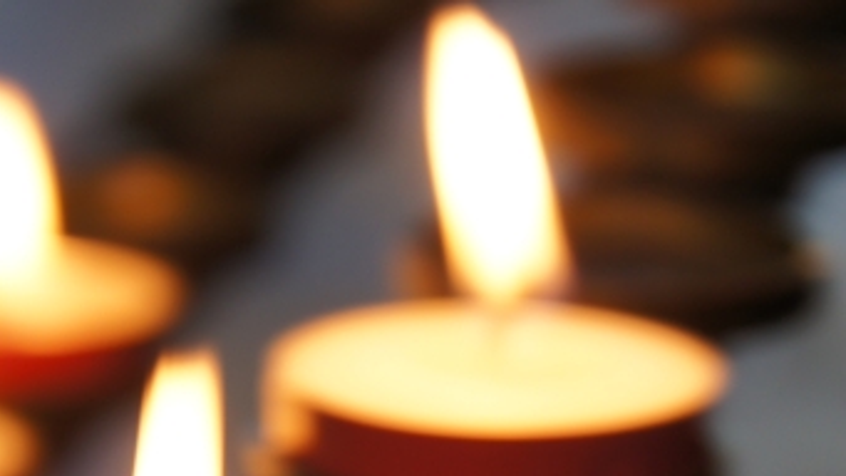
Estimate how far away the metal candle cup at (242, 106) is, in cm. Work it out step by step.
Edges: (147, 83), (341, 122)
Actual size ≈ 2.3 cm
Size in pixels = √((341 - 147)² + (122 - 83)²) = 198 px
Focal length ≈ 8420 px
Distance = focal length · actual size / size in pixels = 8420 · 2.3 / 198 = 97.8 cm
